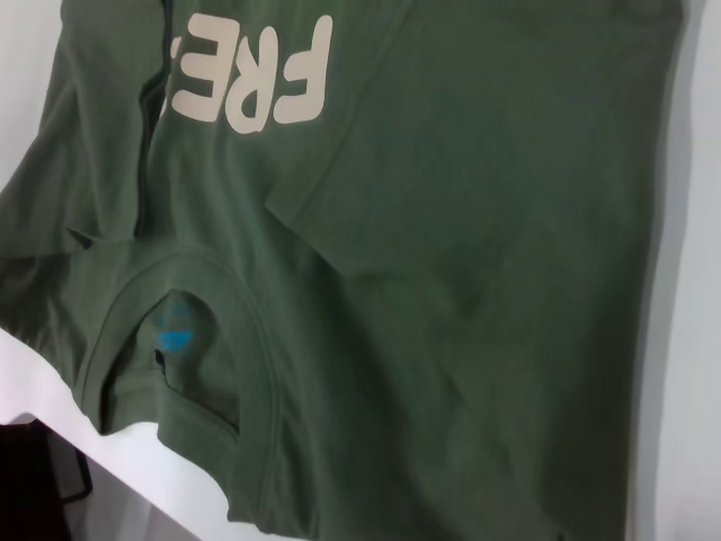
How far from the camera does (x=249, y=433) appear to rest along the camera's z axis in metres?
0.313

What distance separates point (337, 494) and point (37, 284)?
0.318 metres

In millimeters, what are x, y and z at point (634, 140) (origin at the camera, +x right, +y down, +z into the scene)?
(83, -41, 212)

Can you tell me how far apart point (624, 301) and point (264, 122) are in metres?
0.198

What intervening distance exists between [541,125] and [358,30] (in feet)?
0.339

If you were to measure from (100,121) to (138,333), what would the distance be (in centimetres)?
13.7

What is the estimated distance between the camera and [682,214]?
20.4cm

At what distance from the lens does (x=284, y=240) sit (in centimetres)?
31.0

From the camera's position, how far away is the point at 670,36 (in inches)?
8.18

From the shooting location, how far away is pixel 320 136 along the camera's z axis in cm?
30.6

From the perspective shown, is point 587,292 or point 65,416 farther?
point 65,416

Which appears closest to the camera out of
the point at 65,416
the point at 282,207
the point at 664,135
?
the point at 664,135

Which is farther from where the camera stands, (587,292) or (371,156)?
(371,156)

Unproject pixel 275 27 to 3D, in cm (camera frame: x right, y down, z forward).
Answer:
(-4.5, -12.0, 33.6)

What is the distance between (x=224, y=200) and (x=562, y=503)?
0.219m

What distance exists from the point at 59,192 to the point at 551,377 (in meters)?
0.368

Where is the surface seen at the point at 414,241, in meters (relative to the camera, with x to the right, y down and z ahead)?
(0.018, -0.012, 0.263)

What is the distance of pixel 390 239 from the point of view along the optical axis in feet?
0.889

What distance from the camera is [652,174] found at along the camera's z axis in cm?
20.8

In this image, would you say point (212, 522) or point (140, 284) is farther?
point (140, 284)

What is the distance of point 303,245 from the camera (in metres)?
0.302

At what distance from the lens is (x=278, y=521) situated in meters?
0.295

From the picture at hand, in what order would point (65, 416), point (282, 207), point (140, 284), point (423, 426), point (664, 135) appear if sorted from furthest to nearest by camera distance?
point (65, 416) > point (140, 284) > point (282, 207) > point (423, 426) > point (664, 135)
